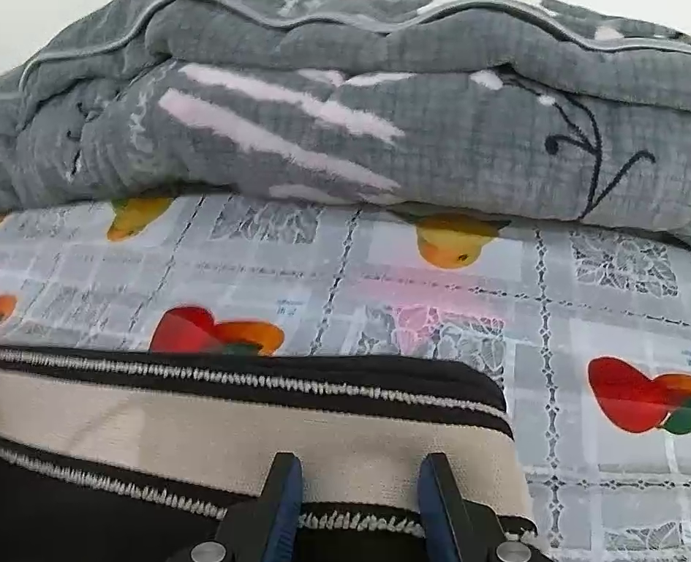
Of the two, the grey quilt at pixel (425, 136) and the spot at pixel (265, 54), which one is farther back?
the spot at pixel (265, 54)

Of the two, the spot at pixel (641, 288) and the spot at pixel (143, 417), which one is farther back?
the spot at pixel (641, 288)

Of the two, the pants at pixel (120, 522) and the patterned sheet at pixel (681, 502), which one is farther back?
the patterned sheet

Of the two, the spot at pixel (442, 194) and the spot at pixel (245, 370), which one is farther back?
the spot at pixel (442, 194)

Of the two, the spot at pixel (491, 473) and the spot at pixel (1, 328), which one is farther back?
the spot at pixel (1, 328)

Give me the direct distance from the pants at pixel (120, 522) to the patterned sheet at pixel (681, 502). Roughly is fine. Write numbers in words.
twenty-one centimetres

